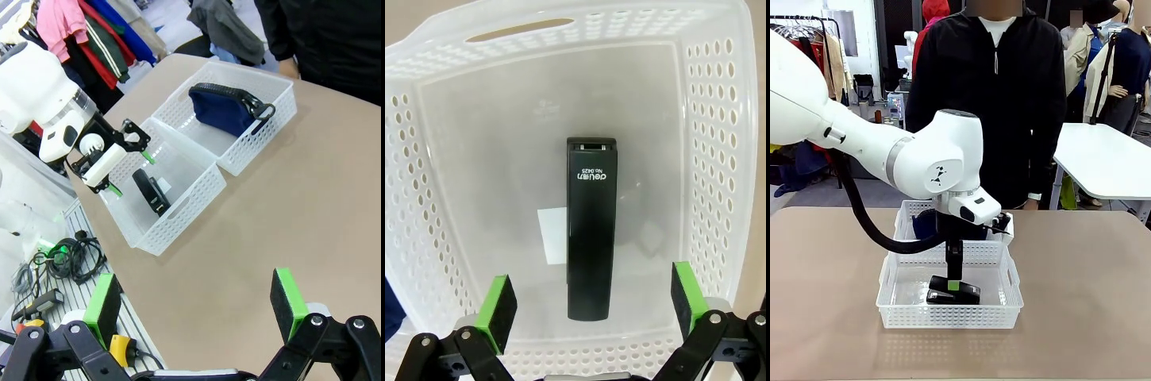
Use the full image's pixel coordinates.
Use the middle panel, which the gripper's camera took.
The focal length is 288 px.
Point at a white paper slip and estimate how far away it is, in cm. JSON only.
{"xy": [551, 234], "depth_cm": 22.1}
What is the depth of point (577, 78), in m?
0.177
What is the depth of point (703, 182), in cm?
17.5
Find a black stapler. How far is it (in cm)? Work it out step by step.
Position in the image: (591, 226)
Endpoints: (567, 229), (615, 229)
Span in pixels = 615 − 567 = 48 px
True span ≈ 2.8 cm
Depth = focal length × true span ÷ span in pixels = 288 × 2.8 ÷ 48 = 16.8 cm
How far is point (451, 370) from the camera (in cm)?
9.2
